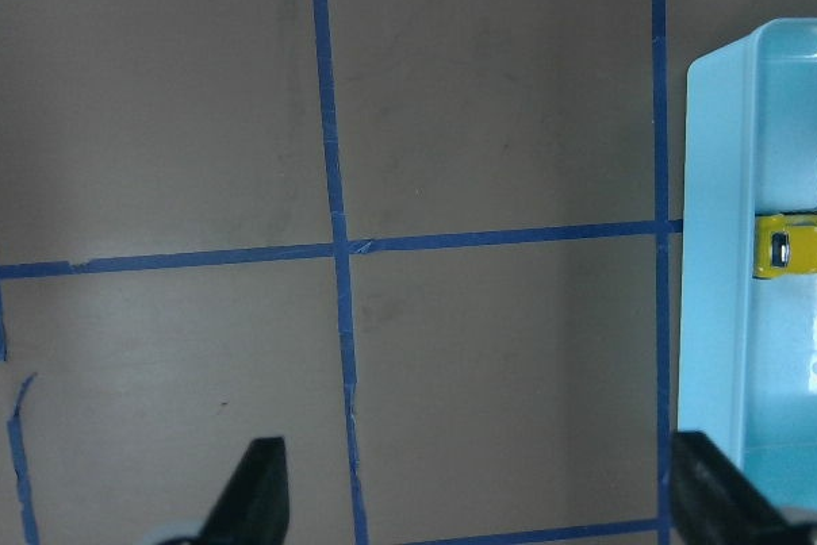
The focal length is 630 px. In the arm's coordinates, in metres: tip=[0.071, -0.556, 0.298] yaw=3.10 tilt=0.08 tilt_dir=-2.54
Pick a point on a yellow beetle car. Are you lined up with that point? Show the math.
Yellow beetle car: at (810, 241)
Going straight down, the gripper lands at: (419, 274)
Offset right in the image ≈ 0.271 m
Offset up in the image ≈ 0.020 m
Image right, in the arm's axes = (cos(yaw), sin(yaw)) = (cos(3.10), sin(3.10)) = (-0.999, 0.042)
Image up, in the arm's axes = (-sin(yaw), cos(yaw)) = (-0.042, -0.999)
Move = offset right × image right + offset up × image up = 0.271 × (-0.999, 0.042) + 0.020 × (-0.042, -0.999) = (-0.272, -0.009) m
Goal = tip + move = (0.071, -0.556) + (-0.272, -0.009) = (-0.201, -0.565) m
Distance to move = √((-0.272)² + (-0.009)²) = 0.272 m
Lined up (within 0.02 m)? 0.272 ≥ 0.02, so no
